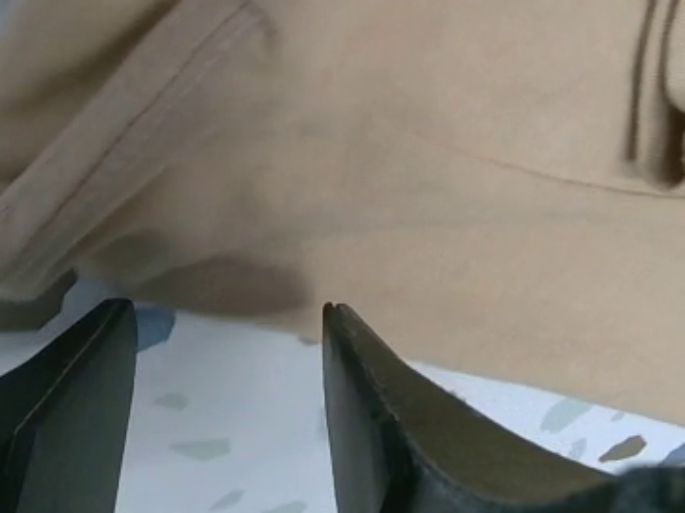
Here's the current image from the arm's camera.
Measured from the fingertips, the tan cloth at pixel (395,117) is 52 millimeters away.
